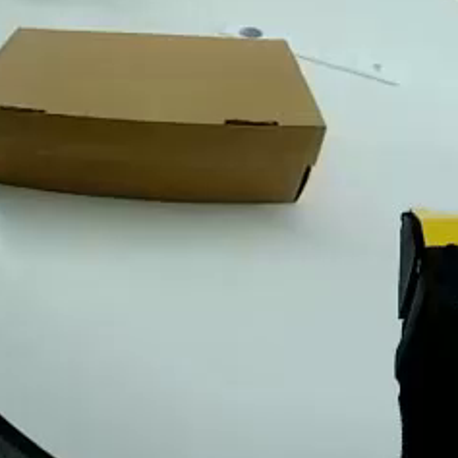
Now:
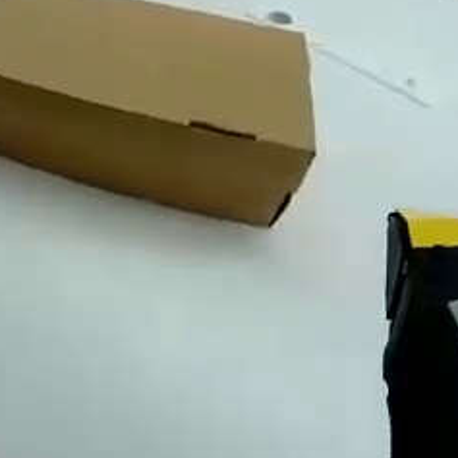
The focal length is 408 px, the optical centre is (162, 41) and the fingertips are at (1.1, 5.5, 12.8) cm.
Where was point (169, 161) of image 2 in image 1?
[204, 160]
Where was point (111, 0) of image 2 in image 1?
[117, 37]
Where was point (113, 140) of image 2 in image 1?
[154, 151]
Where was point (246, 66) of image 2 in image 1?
[249, 72]
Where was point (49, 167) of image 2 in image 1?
[87, 190]
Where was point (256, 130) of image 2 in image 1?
[275, 118]
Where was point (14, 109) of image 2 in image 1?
[62, 143]
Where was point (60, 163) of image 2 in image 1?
[99, 184]
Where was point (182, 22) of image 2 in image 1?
[182, 46]
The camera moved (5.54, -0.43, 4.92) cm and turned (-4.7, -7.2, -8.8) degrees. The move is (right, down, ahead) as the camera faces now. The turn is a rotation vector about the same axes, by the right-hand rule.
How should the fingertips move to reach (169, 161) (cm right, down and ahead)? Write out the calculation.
In image 1: (204, 160)
Lens distortion: small
With the camera's turn undone = (204, 160) rotated by (4.7, 7.2, 8.8) degrees = (239, 135)
Disparity in x = 239 - 169 = 70 px
Pixels from centre = 239 - 162 = 77 px
Depth = (focal length * move right - pixels from centre * move ahead) / disparity = (408 * 5.54 - 77 * 4.92) / 70 = (2260.32 - 378.84) / 70 = 1881.48 / 70 = 26.9 cm
Right of the camera: about 0.5 cm
Down from the camera: about 8.2 cm
Offset = (right, down, depth) - fingertips = (0.5, 8.2, 26.9) - (1.1, 5.5, 12.8) = (-0.6, 2.7, 14.1) cm
Would the fingertips close on that exact spot? no
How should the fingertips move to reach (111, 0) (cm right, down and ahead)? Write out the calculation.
In image 1: (117, 37)
Lens distortion: small
With the camera's turn undone = (117, 37) rotated by (4.7, 7.2, 8.8) degrees = (172, 1)
Disparity in x = 172 - 111 = 61 px
Pixels from centre = 172 - 162 = 10 px
Depth = (focal length * move right - pixels from centre * move ahead) / disparity = (408 * 5.54 - 10 * 4.92) / 61 = (2260.32 - 49.2) / 61 = 2211.12 / 61 = 36.2 cm
Right of the camera = (x - centre x) * depth / focal length = (111 - 162) * 36.2 / 408 = -4.5 cm
Down from the camera = (y - centre y) * depth / focal length = (0 - 41) * 36.2 / 408 = -3.6 cm
Offset = (right, down, depth) - fingertips = (-4.5, -3.6, 36.2) - (1.1, 5.5, 12.8) = (-5.6, -9.1, 23.4) cm
Would the fingertips close on that exact spot? no
